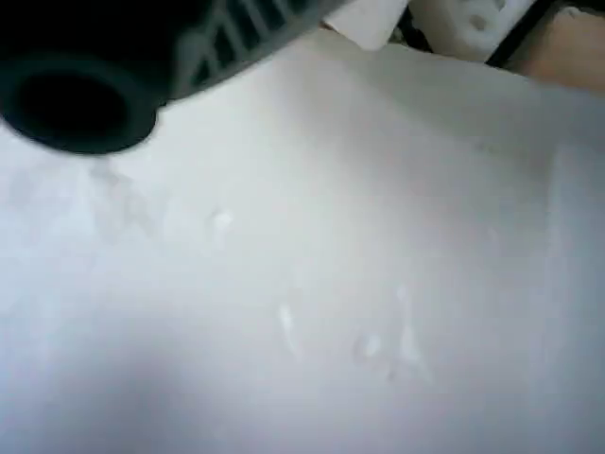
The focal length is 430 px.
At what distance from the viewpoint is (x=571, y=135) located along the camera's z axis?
7.30 inches

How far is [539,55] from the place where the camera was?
173 mm

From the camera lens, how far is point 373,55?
175 mm

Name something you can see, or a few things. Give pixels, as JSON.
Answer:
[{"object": "black sleeve", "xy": [77, 105]}]
